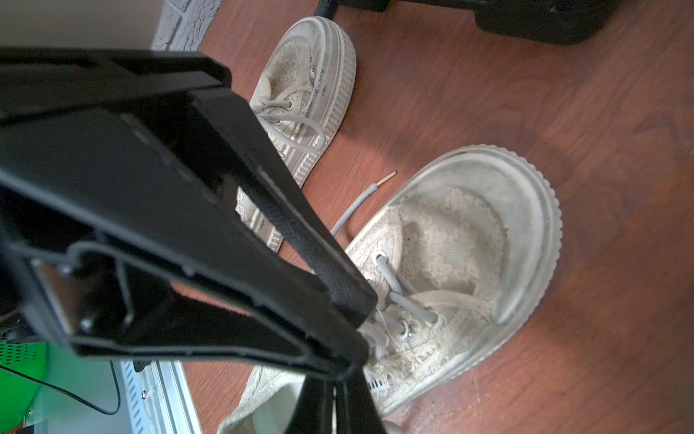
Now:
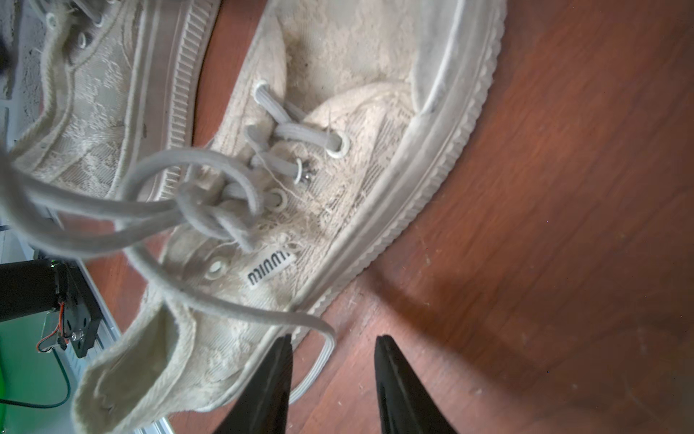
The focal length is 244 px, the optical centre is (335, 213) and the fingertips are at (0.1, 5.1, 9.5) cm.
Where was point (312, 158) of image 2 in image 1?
[414, 322]
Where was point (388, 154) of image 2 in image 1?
[468, 339]
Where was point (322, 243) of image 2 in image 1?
[410, 382]
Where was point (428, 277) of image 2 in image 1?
[476, 413]
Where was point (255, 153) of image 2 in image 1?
[376, 311]
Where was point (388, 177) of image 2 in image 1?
[467, 354]
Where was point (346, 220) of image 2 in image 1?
[431, 371]
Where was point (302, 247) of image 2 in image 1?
[395, 380]
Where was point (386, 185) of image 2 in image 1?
[465, 358]
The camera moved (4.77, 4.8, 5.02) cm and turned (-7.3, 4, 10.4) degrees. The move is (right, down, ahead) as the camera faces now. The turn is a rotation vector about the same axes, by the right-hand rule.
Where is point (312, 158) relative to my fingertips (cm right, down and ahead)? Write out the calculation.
Match in image 1: (414, 322)
Lens distortion: small, but non-square pixels can throw off triangulation
Depth: about 8.9 cm
Right of the camera = (x - centre x) * depth / focal length = (312 - 335) * 8.9 / 244 = -0.8 cm
Down from the camera = (y - centre y) * depth / focal length = (158 - 213) * 8.9 / 244 = -2.0 cm
Offset = (right, down, depth) - fingertips = (-0.8, -2.0, 8.9) - (0.1, 5.1, 9.5) = (-0.9, -7.1, -0.6) cm
Between the fingers? no
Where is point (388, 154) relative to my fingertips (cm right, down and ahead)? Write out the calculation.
Match in image 1: (468, 339)
Lens distortion: small, but non-square pixels can throw off triangulation
Depth: about 8.1 cm
Right of the camera: about 1.8 cm
Down from the camera: about -1.8 cm
Offset = (right, down, depth) - fingertips = (1.8, -1.8, 8.1) - (0.1, 5.1, 9.5) = (1.7, -6.9, -1.4) cm
Between the fingers? no
